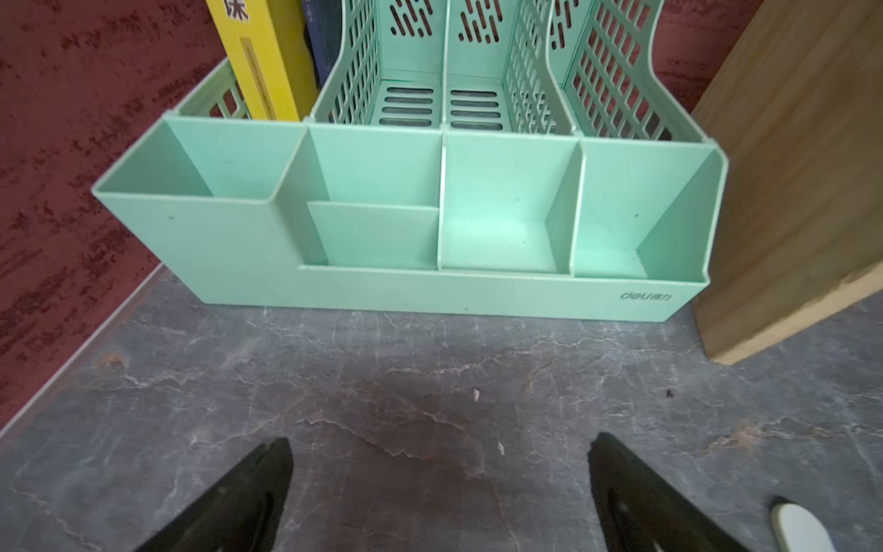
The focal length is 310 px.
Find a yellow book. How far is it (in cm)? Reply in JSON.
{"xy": [259, 25], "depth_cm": 20.3}
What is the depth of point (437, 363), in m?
0.196
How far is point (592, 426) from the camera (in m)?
0.178
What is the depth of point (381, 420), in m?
0.175
